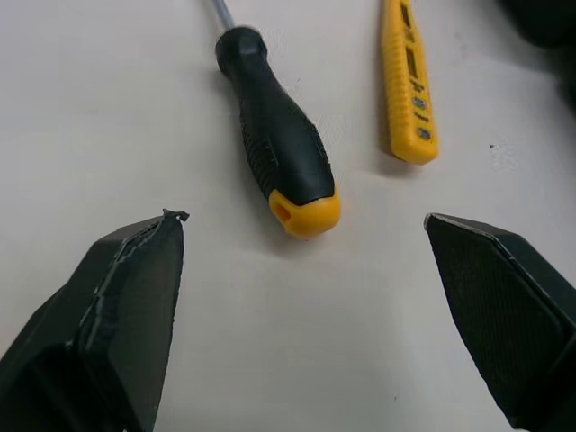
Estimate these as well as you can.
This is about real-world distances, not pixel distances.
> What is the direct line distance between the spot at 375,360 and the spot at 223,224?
roughly 6.8 cm
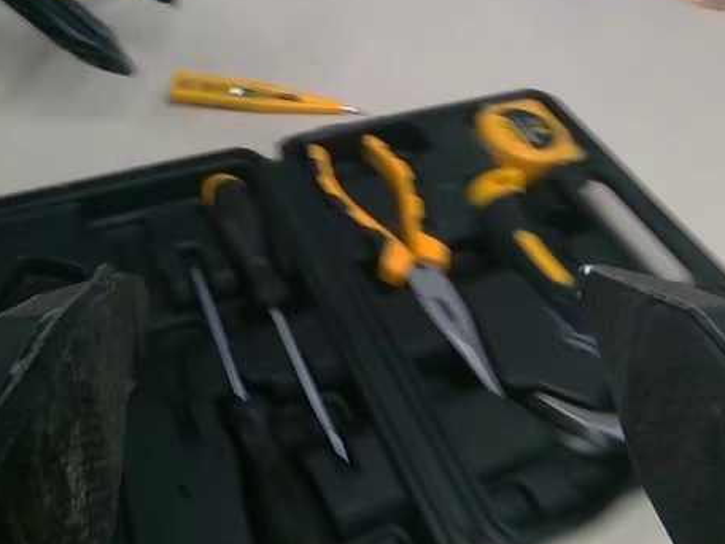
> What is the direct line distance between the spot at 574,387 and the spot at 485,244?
roughly 8.2 cm
